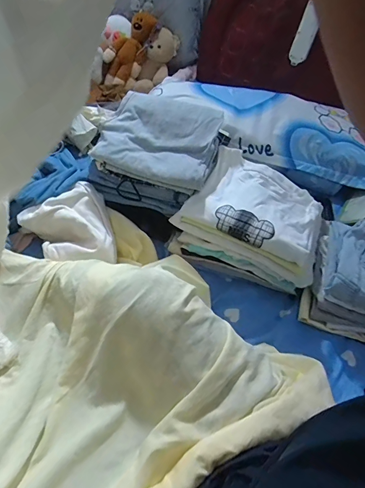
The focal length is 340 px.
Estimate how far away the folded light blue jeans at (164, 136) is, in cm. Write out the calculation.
Edges: (103, 124), (215, 158)
Actual size ≈ 25.8 cm
Apparent size = √((215 − 103)² + (158 − 124)²) = 117 px
Distance from the camera = focal length × actual size / apparent size = 340 × 25.8 / 117 = 75.0 cm
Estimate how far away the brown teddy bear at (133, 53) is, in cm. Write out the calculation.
Edges: (142, 11), (111, 86)
Actual size ≈ 30.7 cm
Apparent size = √((142 − 111)² + (86 − 11)²) = 81 px
Distance from the camera = focal length × actual size / apparent size = 340 × 30.7 / 81 = 128.9 cm
